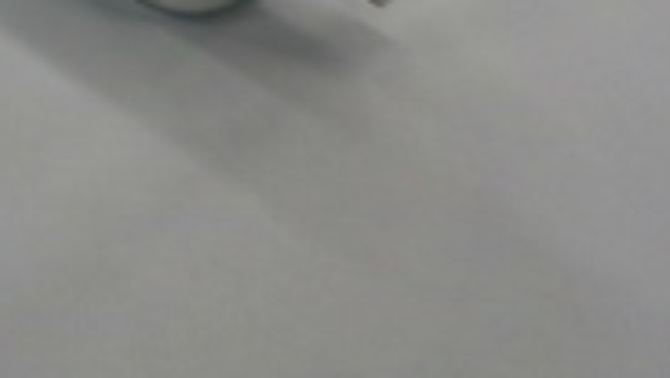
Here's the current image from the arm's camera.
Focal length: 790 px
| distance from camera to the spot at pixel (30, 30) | 8.3 inches |
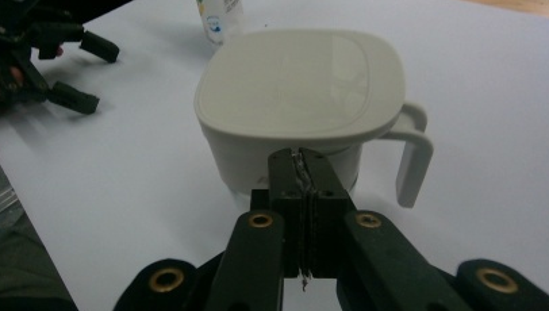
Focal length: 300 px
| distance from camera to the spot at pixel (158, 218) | 8.8 inches |
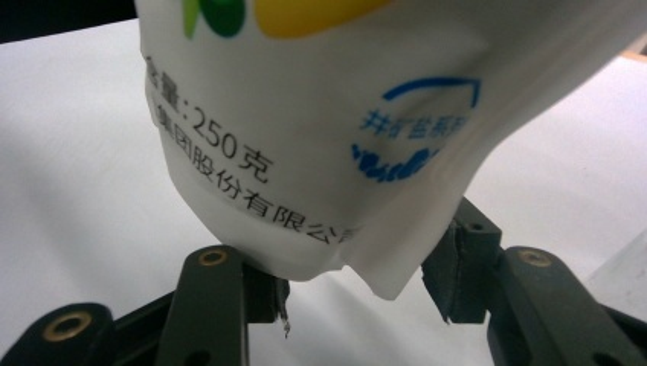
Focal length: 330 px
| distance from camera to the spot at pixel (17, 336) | 4.2 inches |
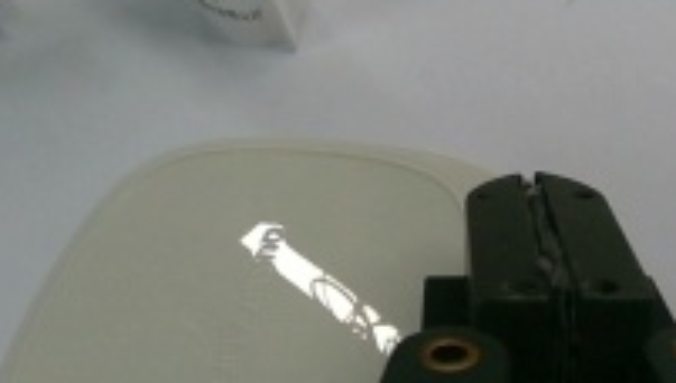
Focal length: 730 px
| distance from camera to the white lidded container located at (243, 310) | 10.2 inches |
